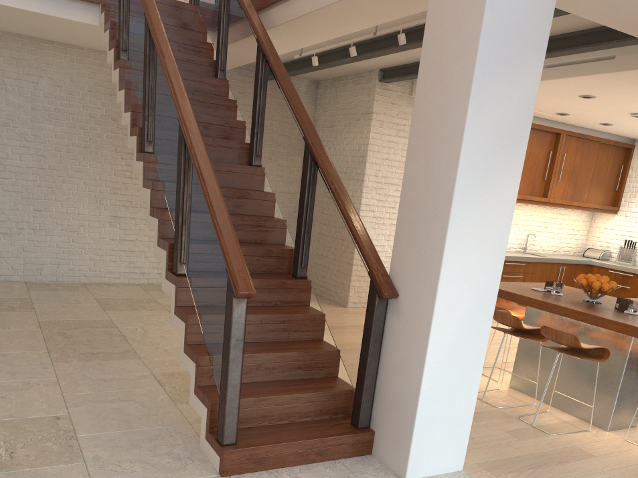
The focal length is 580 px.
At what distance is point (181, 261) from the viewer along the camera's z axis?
3846 millimetres

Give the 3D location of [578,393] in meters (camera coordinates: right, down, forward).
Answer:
(2.11, 1.24, 4.63)

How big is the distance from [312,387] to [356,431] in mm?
402

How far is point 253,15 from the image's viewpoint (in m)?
5.28

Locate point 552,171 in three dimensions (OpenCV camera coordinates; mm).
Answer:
(3404, -950, 8902)

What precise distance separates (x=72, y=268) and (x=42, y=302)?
1.26 metres

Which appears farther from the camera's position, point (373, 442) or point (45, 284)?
point (45, 284)

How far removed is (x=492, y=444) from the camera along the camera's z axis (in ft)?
12.7

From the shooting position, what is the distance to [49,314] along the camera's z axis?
5.99 metres

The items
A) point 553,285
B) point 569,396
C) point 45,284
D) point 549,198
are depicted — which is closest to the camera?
point 569,396

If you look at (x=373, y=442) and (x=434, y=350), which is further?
(x=373, y=442)

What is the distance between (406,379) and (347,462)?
25.0 inches

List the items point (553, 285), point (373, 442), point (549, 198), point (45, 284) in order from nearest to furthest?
1. point (373, 442)
2. point (553, 285)
3. point (45, 284)
4. point (549, 198)

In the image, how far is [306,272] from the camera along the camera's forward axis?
4.25 m

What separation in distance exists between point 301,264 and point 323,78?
5.23 m

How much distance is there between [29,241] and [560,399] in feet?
21.0

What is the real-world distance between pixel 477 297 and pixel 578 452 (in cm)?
161

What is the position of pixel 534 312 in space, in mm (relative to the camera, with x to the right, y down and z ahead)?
(1885, 636, 5099)

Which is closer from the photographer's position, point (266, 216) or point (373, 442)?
point (373, 442)

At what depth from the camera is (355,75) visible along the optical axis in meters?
8.21

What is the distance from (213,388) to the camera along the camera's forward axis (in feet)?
11.2

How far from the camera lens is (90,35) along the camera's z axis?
6797 millimetres

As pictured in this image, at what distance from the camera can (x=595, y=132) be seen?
9238mm
